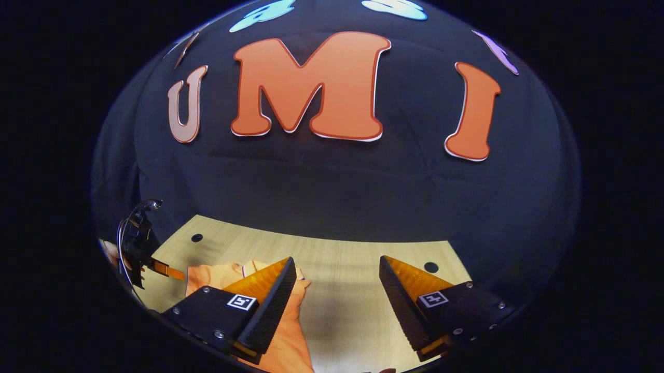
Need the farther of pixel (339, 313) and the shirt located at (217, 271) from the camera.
The shirt located at (217, 271)

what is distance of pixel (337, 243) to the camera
55.0 centimetres

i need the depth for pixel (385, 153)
33.6 centimetres

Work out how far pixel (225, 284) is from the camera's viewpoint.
31.1 centimetres

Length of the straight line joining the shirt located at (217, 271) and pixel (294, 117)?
50.9 centimetres

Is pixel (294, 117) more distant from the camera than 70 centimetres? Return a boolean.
False

